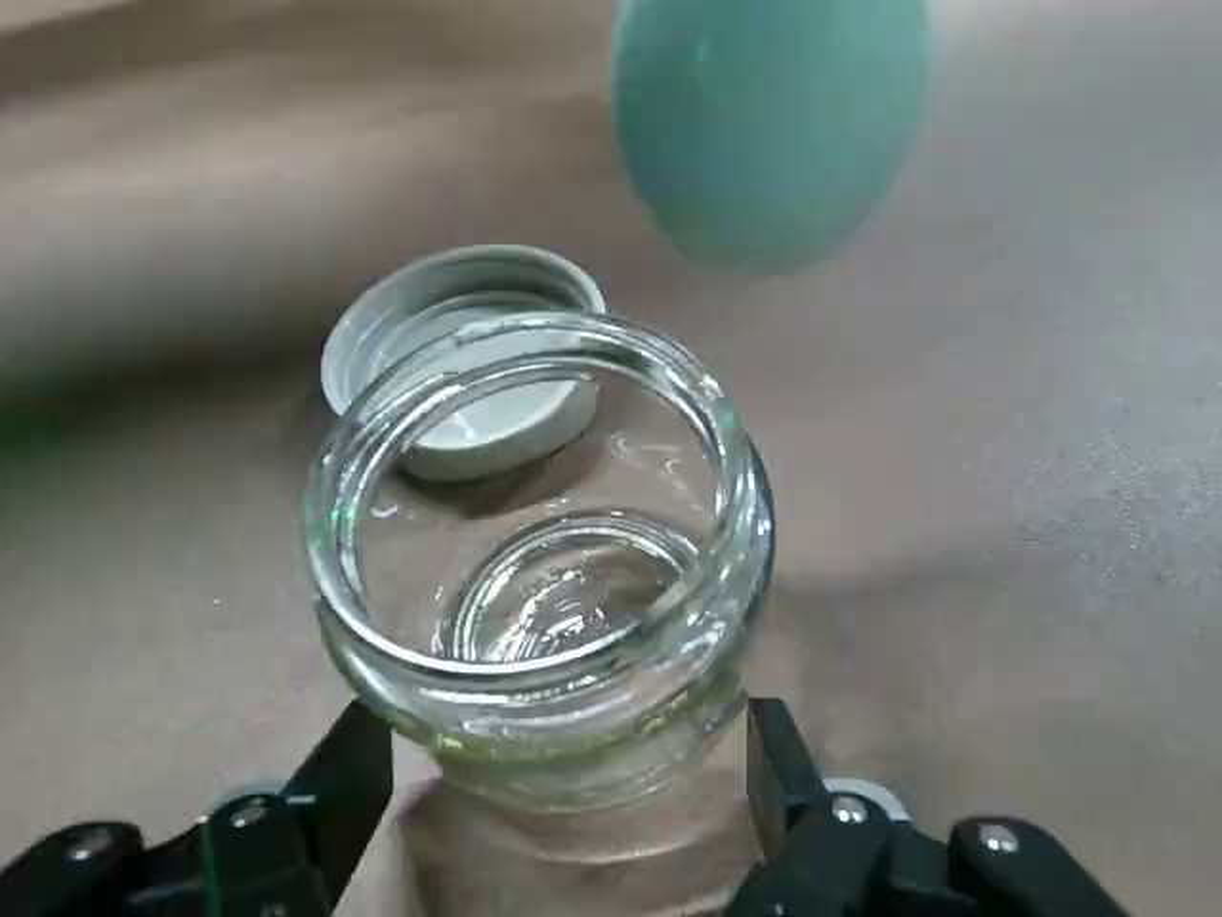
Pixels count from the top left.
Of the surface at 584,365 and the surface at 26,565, the surface at 584,365 is higher.
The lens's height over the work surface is 16.9 cm.
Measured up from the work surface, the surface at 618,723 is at 5.9 cm.
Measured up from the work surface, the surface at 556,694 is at 6.5 cm.
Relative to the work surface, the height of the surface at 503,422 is 2.0 cm.
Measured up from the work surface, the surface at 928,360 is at 0.0 cm.
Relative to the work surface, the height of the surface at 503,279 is 1.7 cm.
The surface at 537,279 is 1.9 cm above the work surface.
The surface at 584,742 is 5.7 cm above the work surface.
